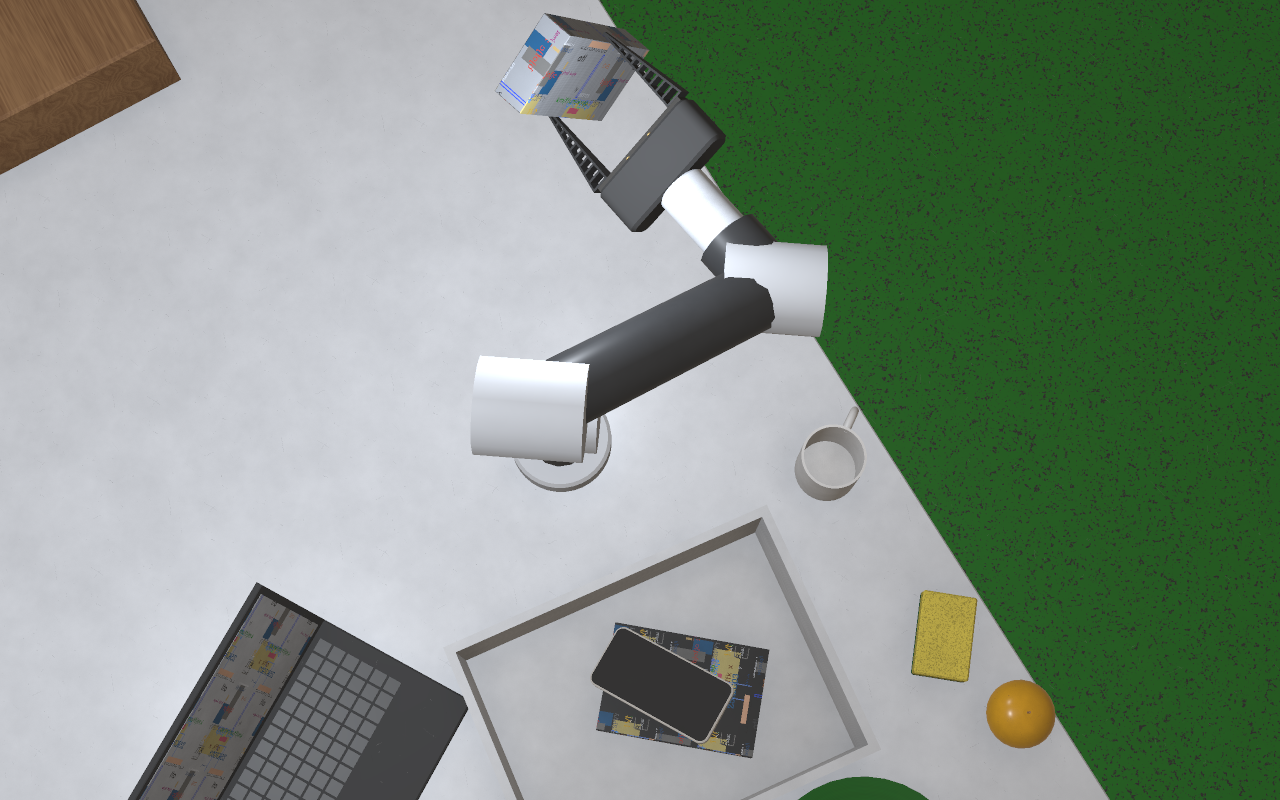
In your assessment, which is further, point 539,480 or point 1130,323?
point 1130,323

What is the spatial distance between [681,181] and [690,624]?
0.571m

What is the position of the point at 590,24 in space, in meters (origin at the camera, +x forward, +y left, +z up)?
(1.725, 0.052, 0.395)

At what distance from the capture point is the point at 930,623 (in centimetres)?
194.1

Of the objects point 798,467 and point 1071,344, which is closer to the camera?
point 798,467

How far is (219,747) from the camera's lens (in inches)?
72.72

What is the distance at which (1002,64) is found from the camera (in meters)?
3.080

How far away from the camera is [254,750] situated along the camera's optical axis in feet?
6.288

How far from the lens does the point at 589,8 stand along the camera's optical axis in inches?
84.65

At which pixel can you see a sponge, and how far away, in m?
(944,636), 1.937 m

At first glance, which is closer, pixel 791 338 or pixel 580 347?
pixel 580 347

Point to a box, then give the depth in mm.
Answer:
(569,69), 1684 mm

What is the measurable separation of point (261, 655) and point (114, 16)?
80.9 centimetres

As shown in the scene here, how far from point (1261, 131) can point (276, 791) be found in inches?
85.45

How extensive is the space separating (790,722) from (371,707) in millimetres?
494

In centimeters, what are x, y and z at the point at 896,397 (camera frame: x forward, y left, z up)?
(293.0, -45.8, 0.4)

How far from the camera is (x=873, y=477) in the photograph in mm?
2006

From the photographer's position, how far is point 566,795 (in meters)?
1.914

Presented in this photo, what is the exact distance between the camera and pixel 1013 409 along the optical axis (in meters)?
2.925
